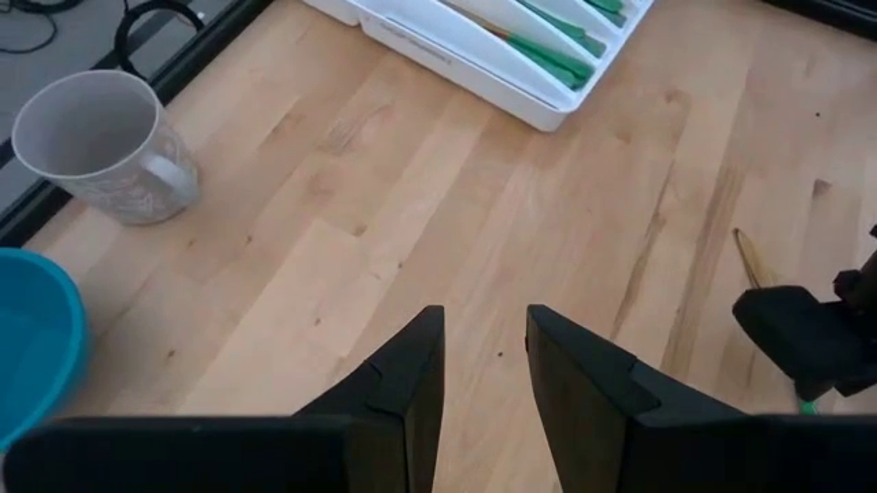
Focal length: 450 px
Measure the sideways offset of the blue bowl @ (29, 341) from the jaws. In meters, please. Just the number. Use signs: + is right.
-0.333
Depth to the white divided tray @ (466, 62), please. In meters, please. Just the number.
0.443
What up/down adjustment of the end effector, in its own frame, centers it on the blue bowl, in meters? Just the number. Count down as positive.
0.128
how much do we shift the wrist sideways to center the fingers on the speckled grey mug
In meters, please. Just the number. Use signs: + is right.
-0.311
The speckled grey mug: does the gripper go up or down in its camera picture to point straight at it?
up
